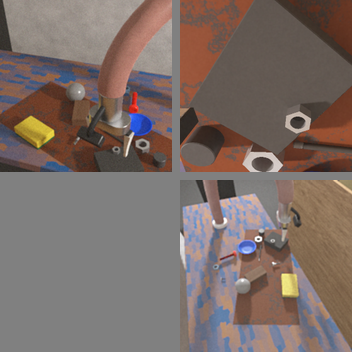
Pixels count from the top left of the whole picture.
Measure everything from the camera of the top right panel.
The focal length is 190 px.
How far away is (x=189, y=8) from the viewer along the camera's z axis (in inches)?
6.70

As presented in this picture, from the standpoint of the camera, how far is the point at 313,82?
0.141 m

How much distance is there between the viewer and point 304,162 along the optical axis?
0.766 ft

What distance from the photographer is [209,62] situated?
19.0cm

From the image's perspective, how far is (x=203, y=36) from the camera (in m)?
0.179

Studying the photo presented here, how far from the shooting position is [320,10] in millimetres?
148

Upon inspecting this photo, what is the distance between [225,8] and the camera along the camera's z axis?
0.538 feet

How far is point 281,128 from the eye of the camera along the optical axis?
168mm

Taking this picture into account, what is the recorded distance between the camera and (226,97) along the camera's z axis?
0.163m
